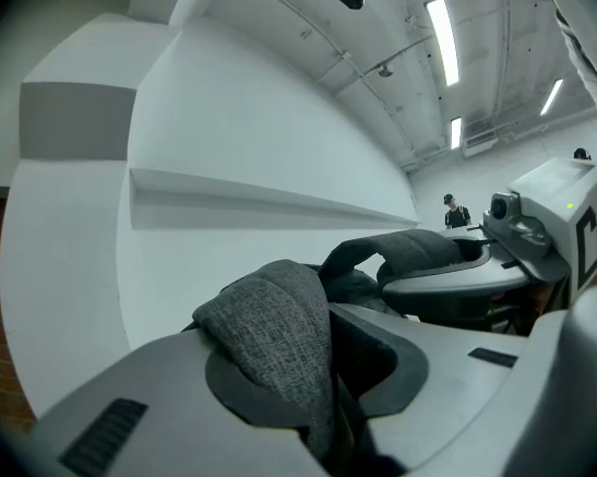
Which is further into the scene, point x=217, y=217 or point x=426, y=93? Tell me briefly. My answer is point x=426, y=93.
Give the depth of point x=170, y=165 relative to the camera. Tell me briefly. Around 0.533 m.
closer one? point x=441, y=133 / point x=221, y=261
Tell me briefly. point x=221, y=261
What is the depth value of point x=360, y=94? Tell me briefly. Roughly 1.773 m.
What's the depth of point x=214, y=245 in this frame? Tell me briefly. 0.718 m from the camera.
So how far is point x=221, y=261 from point x=426, y=93? Tell me briefly. Best guess: 3.497 m.
